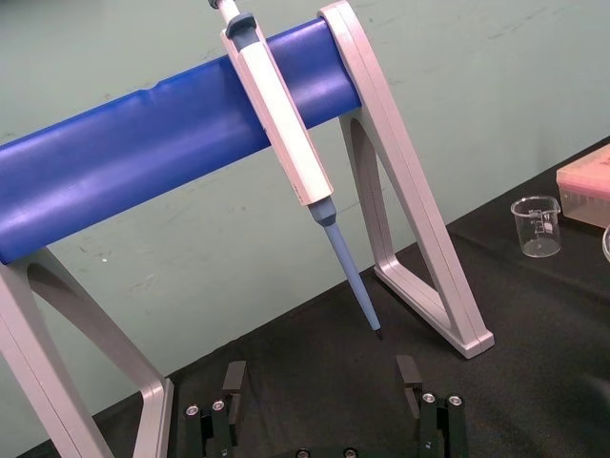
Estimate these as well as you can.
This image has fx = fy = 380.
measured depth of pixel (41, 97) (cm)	54.6
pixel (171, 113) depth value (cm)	25.7
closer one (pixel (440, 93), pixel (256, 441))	pixel (256, 441)
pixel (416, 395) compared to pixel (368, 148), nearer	pixel (416, 395)
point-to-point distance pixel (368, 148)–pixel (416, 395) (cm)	21.8
